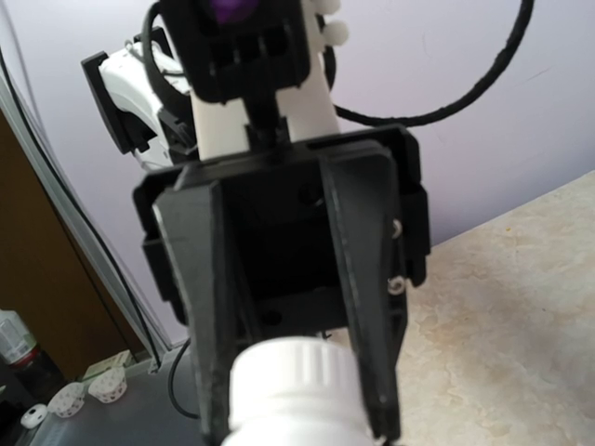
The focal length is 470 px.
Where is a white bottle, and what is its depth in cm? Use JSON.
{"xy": [296, 389], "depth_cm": 8.5}
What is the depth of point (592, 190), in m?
0.655
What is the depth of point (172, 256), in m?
0.127
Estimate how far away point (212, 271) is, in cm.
12.1
